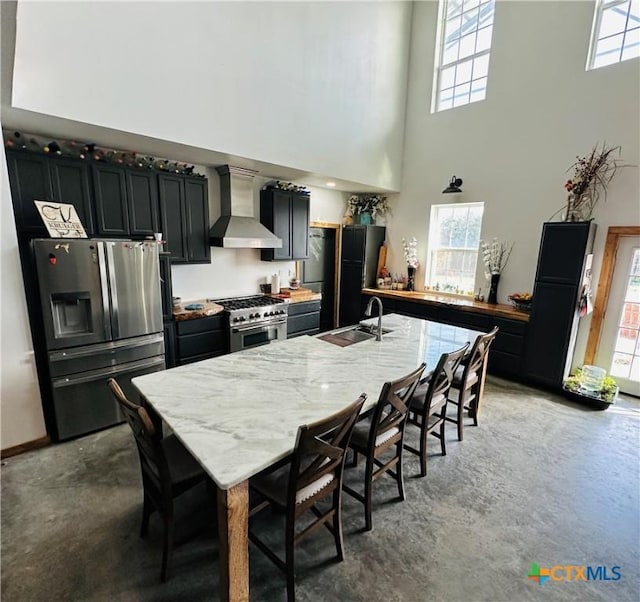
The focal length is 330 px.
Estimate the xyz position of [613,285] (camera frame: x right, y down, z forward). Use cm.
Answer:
(352, -19, 389)

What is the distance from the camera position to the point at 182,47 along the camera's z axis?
296 cm

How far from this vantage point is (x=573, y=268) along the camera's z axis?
3670 millimetres

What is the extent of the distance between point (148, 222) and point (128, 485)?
2.51 meters

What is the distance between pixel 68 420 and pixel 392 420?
9.13 ft

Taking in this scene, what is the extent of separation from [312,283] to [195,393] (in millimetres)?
4196

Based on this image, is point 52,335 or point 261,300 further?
point 261,300

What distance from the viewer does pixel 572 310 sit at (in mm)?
3703

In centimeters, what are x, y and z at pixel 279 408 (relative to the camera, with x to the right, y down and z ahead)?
(-22, 57, 173)

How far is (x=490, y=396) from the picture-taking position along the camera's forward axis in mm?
3873

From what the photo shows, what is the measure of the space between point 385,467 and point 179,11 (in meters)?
4.08

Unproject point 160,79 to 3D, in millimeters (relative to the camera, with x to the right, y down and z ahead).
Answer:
(-1415, -1965, 2885)

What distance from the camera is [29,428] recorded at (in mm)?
2725

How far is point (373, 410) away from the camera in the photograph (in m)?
2.03

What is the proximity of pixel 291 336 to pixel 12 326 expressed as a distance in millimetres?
3104

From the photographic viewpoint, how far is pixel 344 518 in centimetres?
211

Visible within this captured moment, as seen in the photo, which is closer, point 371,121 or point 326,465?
point 326,465

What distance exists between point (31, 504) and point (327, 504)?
198 centimetres

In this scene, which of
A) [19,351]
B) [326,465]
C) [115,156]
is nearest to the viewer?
[326,465]

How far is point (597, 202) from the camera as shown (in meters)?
3.89

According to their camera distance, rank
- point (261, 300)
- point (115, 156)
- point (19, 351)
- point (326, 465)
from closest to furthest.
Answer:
point (326, 465)
point (19, 351)
point (115, 156)
point (261, 300)

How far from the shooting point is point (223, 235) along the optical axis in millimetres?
3967

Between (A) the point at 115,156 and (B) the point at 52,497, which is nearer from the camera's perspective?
(B) the point at 52,497
